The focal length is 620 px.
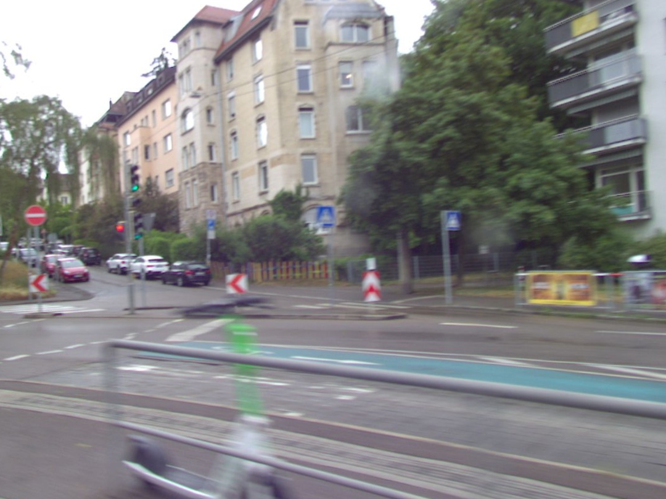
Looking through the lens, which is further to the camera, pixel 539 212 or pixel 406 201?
pixel 406 201

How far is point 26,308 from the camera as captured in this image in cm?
2331

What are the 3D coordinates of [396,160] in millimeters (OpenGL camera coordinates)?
(2268, 3193, -23491)

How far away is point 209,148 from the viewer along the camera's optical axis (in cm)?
4996

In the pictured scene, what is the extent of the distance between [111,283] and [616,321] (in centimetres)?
3087

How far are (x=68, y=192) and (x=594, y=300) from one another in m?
26.2

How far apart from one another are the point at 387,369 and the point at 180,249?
3556 cm

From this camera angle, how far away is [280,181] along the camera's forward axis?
43288 mm

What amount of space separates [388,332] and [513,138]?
12242mm

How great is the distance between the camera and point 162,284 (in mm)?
36719

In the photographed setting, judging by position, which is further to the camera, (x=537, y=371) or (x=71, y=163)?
(x=71, y=163)

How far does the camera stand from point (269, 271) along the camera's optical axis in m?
35.6

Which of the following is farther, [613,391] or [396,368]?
[396,368]

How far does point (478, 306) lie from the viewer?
20.0 m

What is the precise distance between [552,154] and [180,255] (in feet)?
89.2

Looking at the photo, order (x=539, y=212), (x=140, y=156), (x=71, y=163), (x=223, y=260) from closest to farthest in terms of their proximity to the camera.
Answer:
1. (x=539, y=212)
2. (x=71, y=163)
3. (x=223, y=260)
4. (x=140, y=156)

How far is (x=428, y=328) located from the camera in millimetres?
13959

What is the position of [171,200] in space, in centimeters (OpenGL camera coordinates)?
(-1589, 470, -5896)

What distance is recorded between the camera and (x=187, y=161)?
168 feet

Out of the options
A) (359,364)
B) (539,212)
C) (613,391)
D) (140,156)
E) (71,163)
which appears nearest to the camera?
(613,391)

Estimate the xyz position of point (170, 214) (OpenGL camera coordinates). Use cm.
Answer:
(-1534, 329, -5660)

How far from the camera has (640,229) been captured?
31.3 metres

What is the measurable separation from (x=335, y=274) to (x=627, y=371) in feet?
97.4
